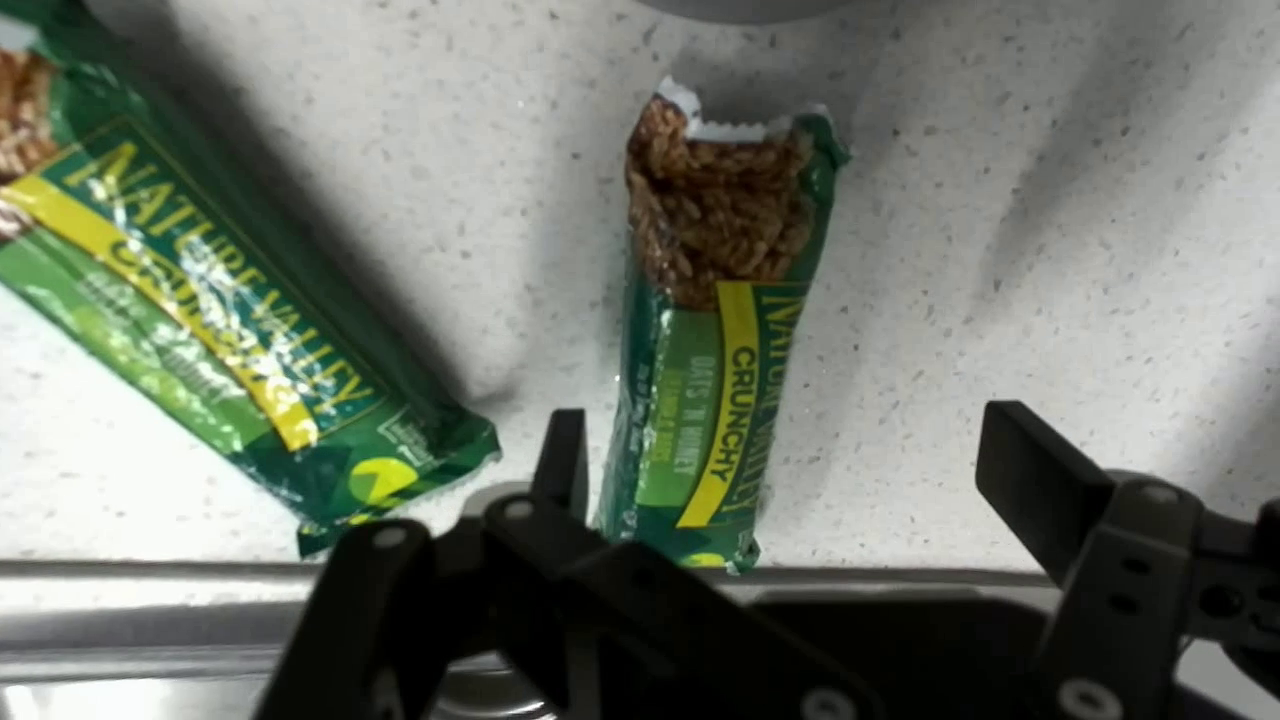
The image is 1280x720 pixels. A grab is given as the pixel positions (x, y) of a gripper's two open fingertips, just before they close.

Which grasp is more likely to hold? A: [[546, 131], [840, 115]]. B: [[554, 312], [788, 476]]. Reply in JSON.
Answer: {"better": "B", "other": "off_balance"}

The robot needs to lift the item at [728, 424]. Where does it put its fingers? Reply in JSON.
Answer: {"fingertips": [[569, 334], [802, 344]]}

